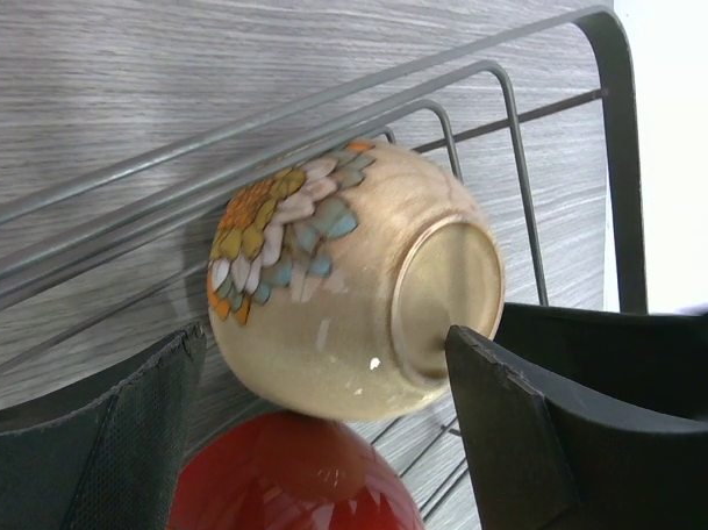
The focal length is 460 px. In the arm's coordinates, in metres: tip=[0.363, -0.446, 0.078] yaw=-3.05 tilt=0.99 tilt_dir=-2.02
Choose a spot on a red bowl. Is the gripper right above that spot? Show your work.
Red bowl: pixel (290, 485)
Where the gripper would land: (329, 337)
Offset right in the picture ≈ -0.012 m
Offset up in the picture ≈ -0.048 m
Picture right, in the arm's axes = (cos(yaw), sin(yaw)) = (cos(-3.05), sin(-3.05)) = (-0.996, -0.091)
Picture up, in the arm's axes = (-sin(yaw), cos(yaw)) = (0.091, -0.996)
Move = offset right * picture right + offset up * picture up = -0.012 * (-0.996, -0.091) + (-0.048) * (0.091, -0.996) = (0.008, 0.049) m
New position = tip + move = (0.363, -0.446) + (0.008, 0.049) = (0.371, -0.397) m
Distance to move = sqrt(0.008^2 + 0.049^2) = 0.050 m
Lined up (within 0.02 m)? 0.050 >= 0.02, so no
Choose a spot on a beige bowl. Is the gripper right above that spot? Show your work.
Beige bowl: pixel (350, 256)
Where the gripper would land: (329, 337)
Offset right in the picture ≈ -0.008 m, ignoring height (the point only appears right of the landing spot because of the viewpoint)
Offset up in the picture ≈ 0.027 m
Picture right, in the arm's axes = (cos(yaw), sin(yaw)) = (cos(-3.05), sin(-3.05)) = (-0.996, -0.091)
Picture up, in the arm's axes = (-sin(yaw), cos(yaw)) = (0.091, -0.996)
Move = offset right * picture right + offset up * picture up = -0.008 * (-0.996, -0.091) + 0.027 * (0.091, -0.996) = (0.010, -0.026) m
New position = tip + move = (0.363, -0.446) + (0.010, -0.026) = (0.373, -0.472) m
Distance to move = sqrt(0.010^2 + (-0.026)^2) = 0.028 m
Lined up (within 0.02 m)? 0.028 >= 0.02, so no
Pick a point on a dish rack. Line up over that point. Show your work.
Dish rack: pixel (42, 266)
Where the gripper would land: (329, 337)
Offset right in the picture ≈ -0.072 m
Offset up in the picture ≈ 0.024 m
Picture right, in the arm's axes = (cos(yaw), sin(yaw)) = (cos(-3.05), sin(-3.05)) = (-0.996, -0.091)
Picture up, in the arm's axes = (-sin(yaw), cos(yaw)) = (0.091, -0.996)
Move = offset right * picture right + offset up * picture up = -0.072 * (-0.996, -0.091) + 0.024 * (0.091, -0.996) = (0.074, -0.017) m
New position = tip + move = (0.363, -0.446) + (0.074, -0.017) = (0.437, -0.463) m
Distance to move = sqrt(0.074^2 + (-0.017)^2) = 0.076 m
Already lined up (within 0.02 m)? 0.076 >= 0.02, so no
